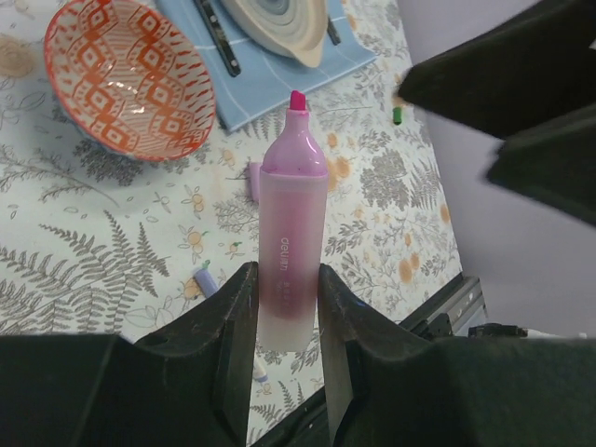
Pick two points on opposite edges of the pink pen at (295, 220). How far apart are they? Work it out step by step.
True size: about 2.3 cm
Edge pixels: (259, 219), (323, 222)
Apparent size = sqrt((323 - 259)^2 + (222 - 219)^2) = 64 px
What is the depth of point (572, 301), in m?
0.679
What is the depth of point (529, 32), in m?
0.143
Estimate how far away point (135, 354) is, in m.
0.038
